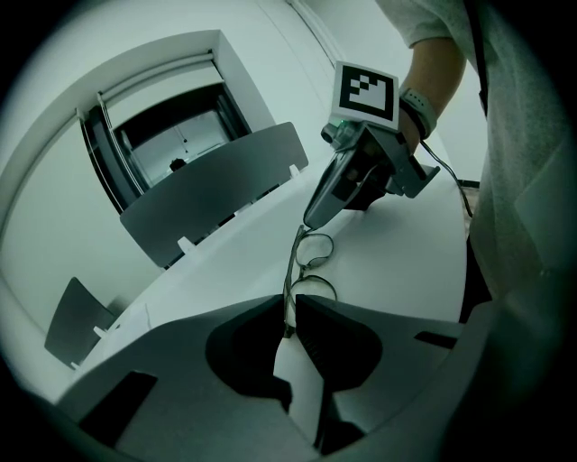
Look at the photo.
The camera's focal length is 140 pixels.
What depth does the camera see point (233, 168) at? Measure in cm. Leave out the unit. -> 47.4
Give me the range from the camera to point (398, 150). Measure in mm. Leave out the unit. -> 100
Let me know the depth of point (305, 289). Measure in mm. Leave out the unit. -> 156
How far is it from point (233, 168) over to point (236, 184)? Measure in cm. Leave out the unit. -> 6.3
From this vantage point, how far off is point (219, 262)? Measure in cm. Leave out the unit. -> 29.2
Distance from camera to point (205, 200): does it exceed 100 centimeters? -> No
